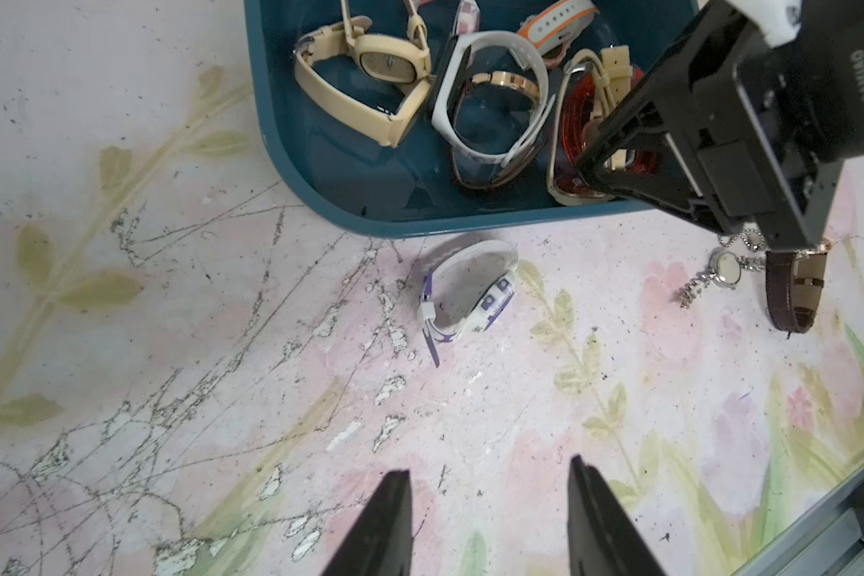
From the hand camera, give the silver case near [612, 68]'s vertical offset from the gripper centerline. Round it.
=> 6 cm up
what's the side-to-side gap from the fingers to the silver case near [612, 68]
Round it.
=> 7 cm right
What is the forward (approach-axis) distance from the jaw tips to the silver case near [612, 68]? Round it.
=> 20 cm
